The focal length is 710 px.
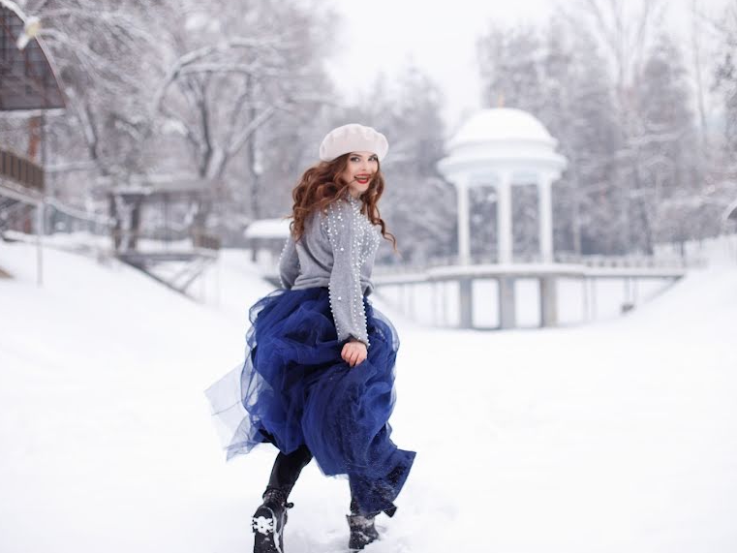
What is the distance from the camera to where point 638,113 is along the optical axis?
127 ft

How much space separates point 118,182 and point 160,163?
7634 millimetres

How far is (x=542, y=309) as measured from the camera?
28.4 meters

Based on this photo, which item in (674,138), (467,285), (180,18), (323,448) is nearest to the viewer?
(323,448)

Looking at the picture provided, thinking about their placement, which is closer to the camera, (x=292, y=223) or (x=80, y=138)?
(x=292, y=223)

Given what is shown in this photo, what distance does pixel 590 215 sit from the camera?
42.3 m

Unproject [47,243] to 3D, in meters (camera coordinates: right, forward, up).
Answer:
(-8.21, 18.28, 0.84)

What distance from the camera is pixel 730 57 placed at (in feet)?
77.2

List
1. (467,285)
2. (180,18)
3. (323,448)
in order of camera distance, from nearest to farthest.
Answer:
(323,448)
(180,18)
(467,285)

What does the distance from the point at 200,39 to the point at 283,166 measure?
32.9 feet

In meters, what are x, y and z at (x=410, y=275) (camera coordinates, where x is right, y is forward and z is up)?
(1.90, 32.66, 0.04)

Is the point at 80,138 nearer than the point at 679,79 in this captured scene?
Yes

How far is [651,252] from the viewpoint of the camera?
122 ft

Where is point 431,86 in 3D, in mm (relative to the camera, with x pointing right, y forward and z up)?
(4082, 46324, 12308)

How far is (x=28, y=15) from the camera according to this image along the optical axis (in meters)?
13.6

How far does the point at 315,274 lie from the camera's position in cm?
329

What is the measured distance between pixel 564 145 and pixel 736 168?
14.9m

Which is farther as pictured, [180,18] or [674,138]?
[674,138]

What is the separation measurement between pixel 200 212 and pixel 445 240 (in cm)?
2104

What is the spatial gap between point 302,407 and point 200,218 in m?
22.6

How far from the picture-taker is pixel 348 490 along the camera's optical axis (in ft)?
13.8

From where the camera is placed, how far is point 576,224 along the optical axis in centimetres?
3860

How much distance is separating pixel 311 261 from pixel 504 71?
43.5 m
